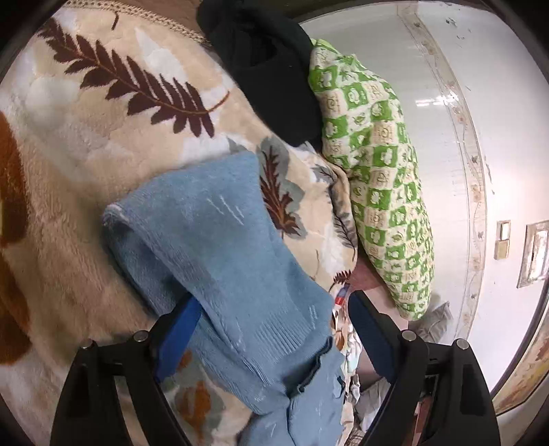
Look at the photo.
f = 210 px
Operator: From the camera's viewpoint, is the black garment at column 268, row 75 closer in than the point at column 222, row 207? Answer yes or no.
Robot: No
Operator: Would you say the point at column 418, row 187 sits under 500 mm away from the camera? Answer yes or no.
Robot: Yes
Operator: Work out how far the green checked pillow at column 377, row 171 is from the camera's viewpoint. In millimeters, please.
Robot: 297 mm from the camera.
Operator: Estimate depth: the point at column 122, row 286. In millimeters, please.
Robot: The depth is 81 mm.
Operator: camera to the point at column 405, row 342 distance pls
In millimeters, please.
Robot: Its depth is about 61 mm.
